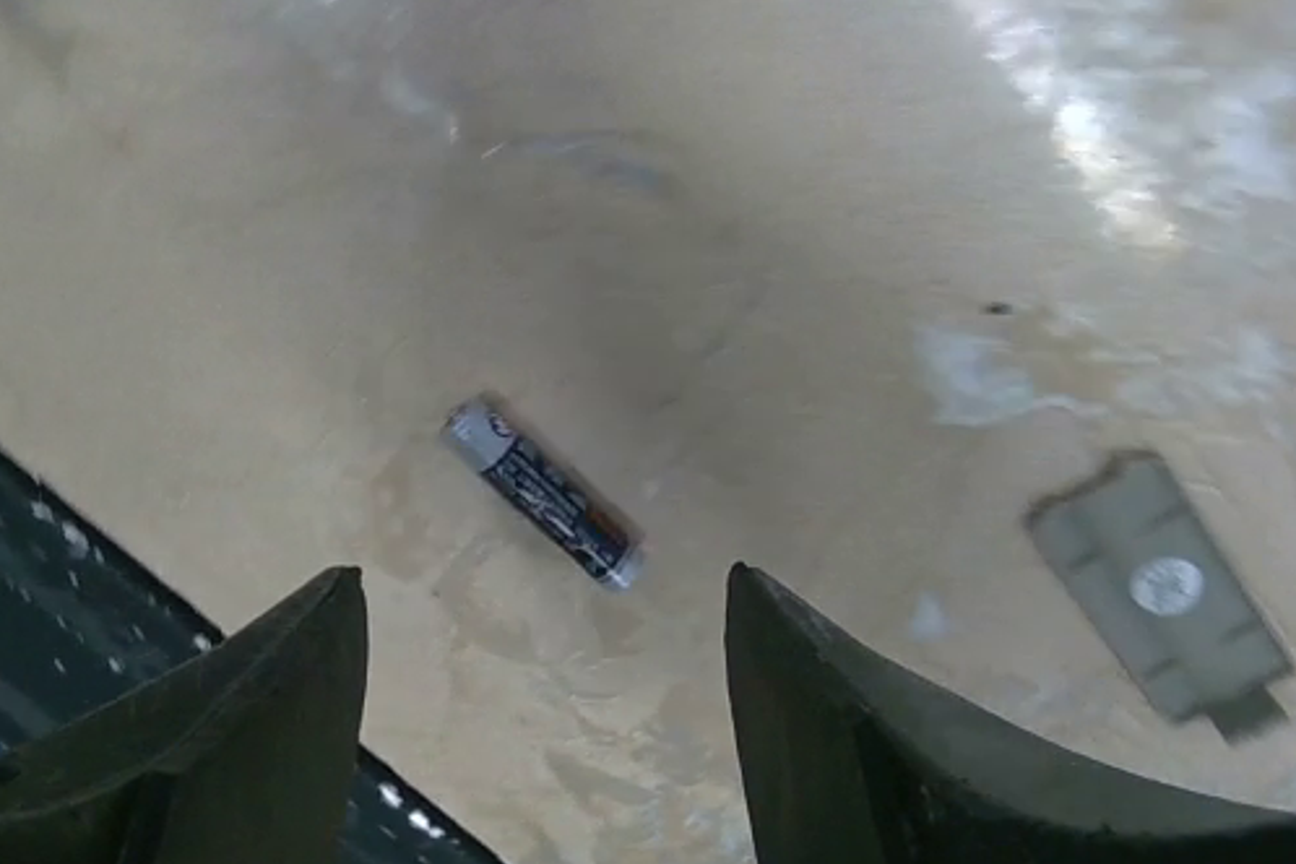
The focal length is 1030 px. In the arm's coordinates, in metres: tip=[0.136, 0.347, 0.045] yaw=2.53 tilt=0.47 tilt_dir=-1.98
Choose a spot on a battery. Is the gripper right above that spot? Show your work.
Battery: at (490, 443)
Spot straight below the gripper: (567, 485)
Gap right in the picture ≈ -0.014 m
Gap up in the picture ≈ 0.007 m
Picture right, in the arm's axes = (cos(yaw), sin(yaw)) = (cos(2.53), sin(2.53)) = (-0.819, 0.574)
Picture up, in the arm's axes = (-sin(yaw), cos(yaw)) = (-0.574, -0.819)
Move = gap right × picture right + gap up × picture up = -0.014 × (-0.819, 0.574) + 0.007 × (-0.574, -0.819) = (0.007, -0.014) m
New position = tip + move = (0.136, 0.347) + (0.007, -0.014) = (0.143, 0.333) m
Distance to move = √(0.007² + (-0.014)²) = 0.016 m
Lined up (within 0.02 m)? 0.016 < 0.02, so yes
